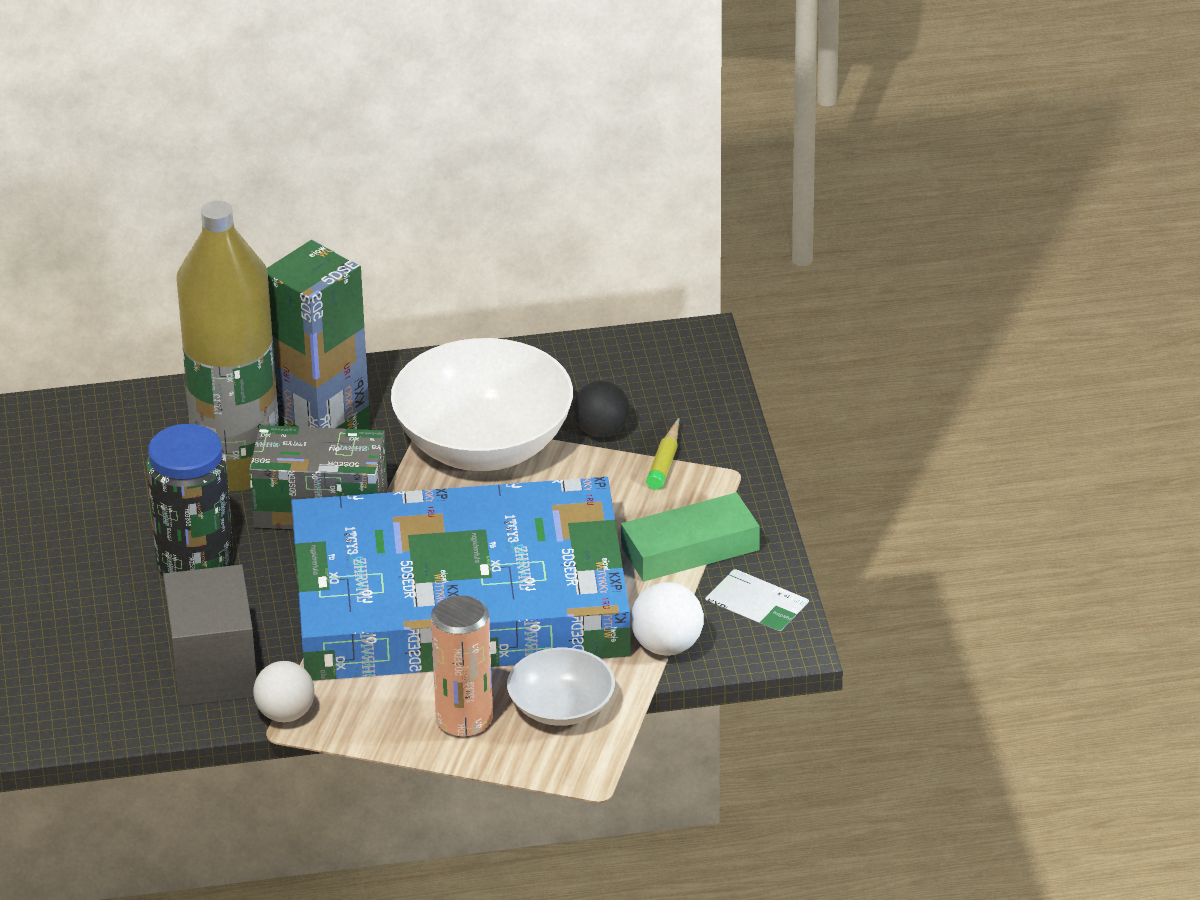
depth at the jar at (189, 499) ... 4.4 m.
the can at (462, 665) depth ... 4.2 m.
the card at (757, 600) distance to camera ... 4.5 m.
camera depth of the ball at (601, 408) ... 4.6 m.
the spot at (142, 44) depth ... 4.6 m.
distance from camera to the spot at (261, 682) ... 4.3 m.
the spot at (178, 542) observed depth ... 4.4 m.
